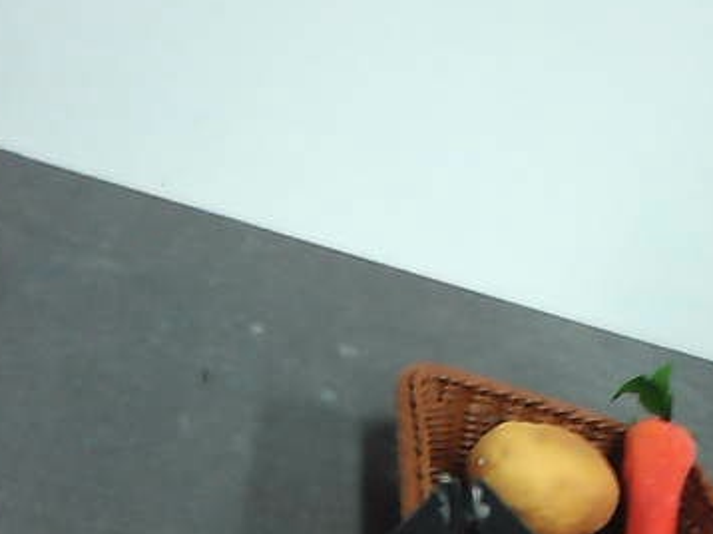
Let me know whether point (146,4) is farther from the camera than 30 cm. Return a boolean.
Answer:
true
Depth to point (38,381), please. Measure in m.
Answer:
It's roughly 0.487 m from the lens.
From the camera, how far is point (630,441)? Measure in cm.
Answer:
I'd say 50.2 cm.
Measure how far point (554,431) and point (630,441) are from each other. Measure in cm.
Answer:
approx 6.5 cm
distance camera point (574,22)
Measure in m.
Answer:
I'd estimate 0.747 m.
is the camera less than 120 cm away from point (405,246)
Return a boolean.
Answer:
true
